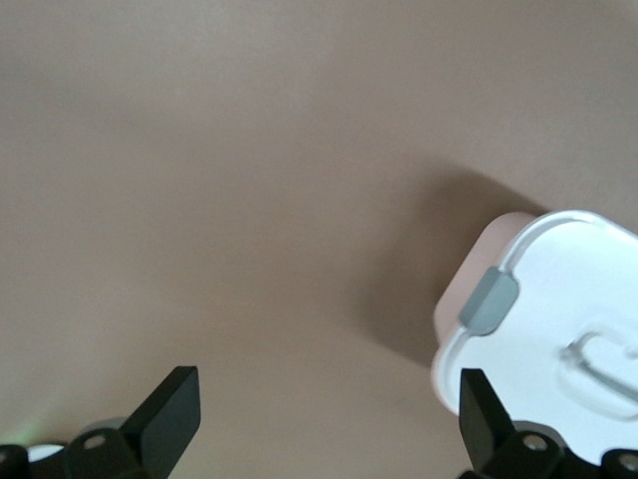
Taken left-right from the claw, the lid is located 236 mm to the right.
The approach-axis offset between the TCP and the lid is 258 mm.
